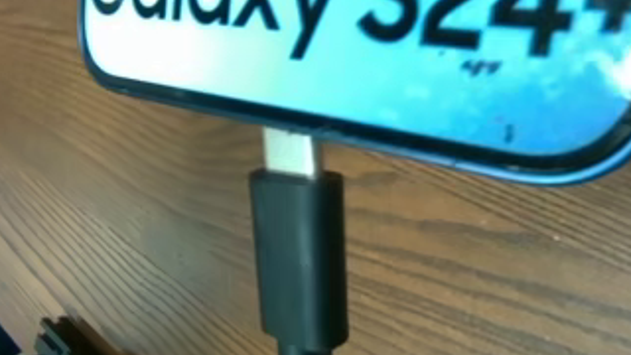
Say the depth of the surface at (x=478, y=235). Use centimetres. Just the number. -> 28.1
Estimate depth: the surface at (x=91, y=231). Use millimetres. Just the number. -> 483
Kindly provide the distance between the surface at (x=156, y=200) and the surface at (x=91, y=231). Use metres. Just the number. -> 0.084
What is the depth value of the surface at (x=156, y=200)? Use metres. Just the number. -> 0.433
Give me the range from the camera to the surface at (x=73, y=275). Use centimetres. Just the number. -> 49.5
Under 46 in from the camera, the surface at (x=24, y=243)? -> yes
